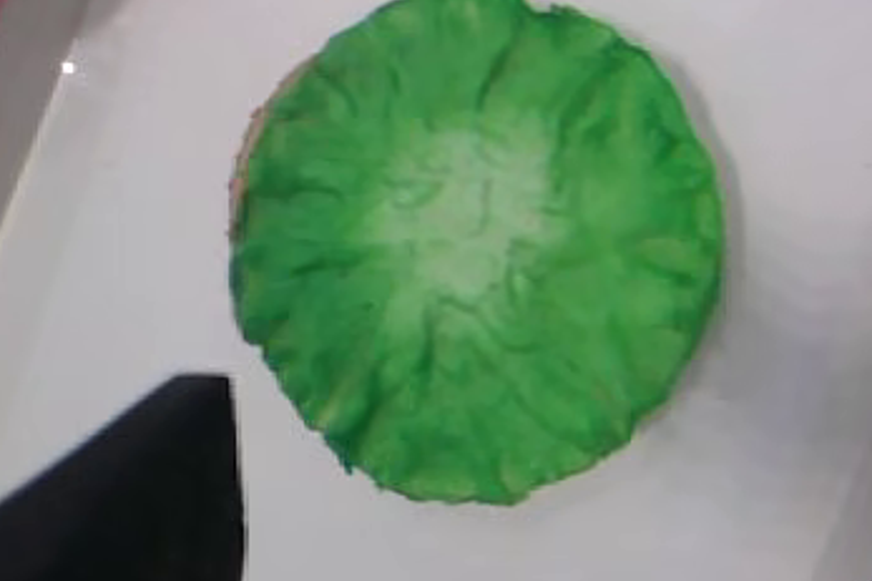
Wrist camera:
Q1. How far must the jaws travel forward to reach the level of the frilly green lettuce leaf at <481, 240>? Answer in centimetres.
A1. 16.4 cm

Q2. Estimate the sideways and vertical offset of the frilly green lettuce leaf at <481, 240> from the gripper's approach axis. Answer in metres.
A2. left by 0.022 m, then down by 0.048 m

